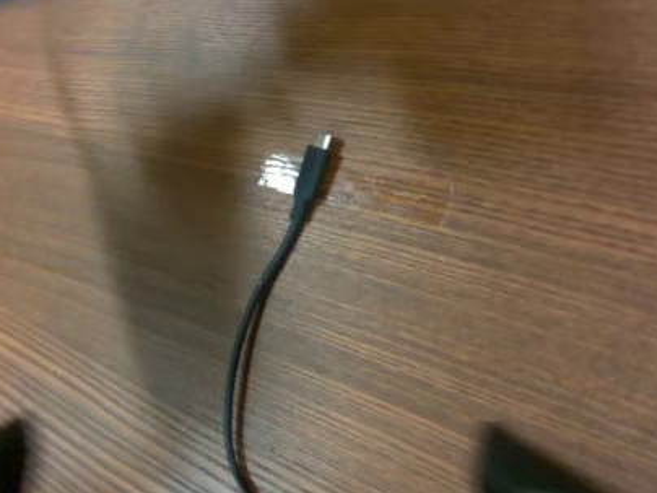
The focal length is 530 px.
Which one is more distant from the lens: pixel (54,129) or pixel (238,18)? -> My answer is pixel (54,129).
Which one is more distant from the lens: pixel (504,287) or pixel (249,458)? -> My answer is pixel (249,458).
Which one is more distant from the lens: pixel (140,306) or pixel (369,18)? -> My answer is pixel (140,306).
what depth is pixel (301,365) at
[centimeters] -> Approximately 23.6 centimeters.
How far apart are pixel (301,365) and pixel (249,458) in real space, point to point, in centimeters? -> I'd say 5.2 centimeters.
